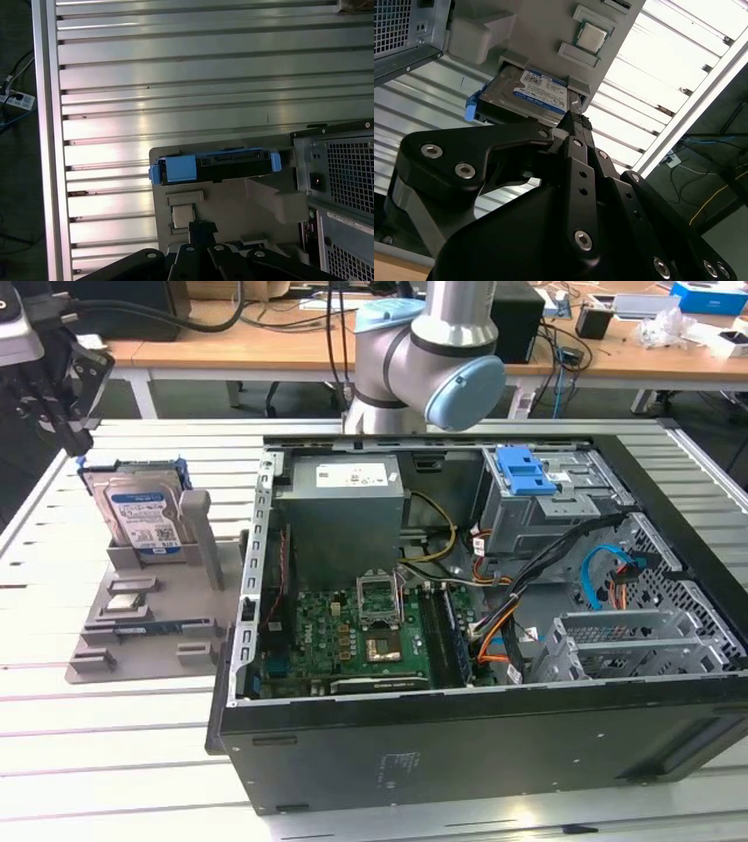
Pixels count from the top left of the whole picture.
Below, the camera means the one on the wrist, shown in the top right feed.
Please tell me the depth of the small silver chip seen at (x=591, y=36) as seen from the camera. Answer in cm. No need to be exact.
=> Estimated at 30 centimeters.
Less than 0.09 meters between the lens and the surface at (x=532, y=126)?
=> nope
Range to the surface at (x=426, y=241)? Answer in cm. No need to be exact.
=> It's roughly 7 centimeters from the lens.
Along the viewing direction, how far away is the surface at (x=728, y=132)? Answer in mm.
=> Somewhere near 1275 millimeters.
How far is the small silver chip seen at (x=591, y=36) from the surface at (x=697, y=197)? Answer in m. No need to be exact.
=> Straight line: 1.62 meters.
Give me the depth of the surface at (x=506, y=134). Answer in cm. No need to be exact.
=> Looks like 10 centimeters.
